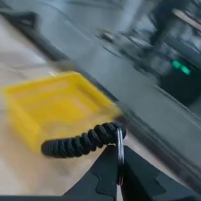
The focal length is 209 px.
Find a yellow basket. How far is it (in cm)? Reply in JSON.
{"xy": [58, 106], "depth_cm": 36.8}
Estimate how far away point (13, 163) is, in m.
0.263
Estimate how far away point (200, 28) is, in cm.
242.0
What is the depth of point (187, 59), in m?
2.475
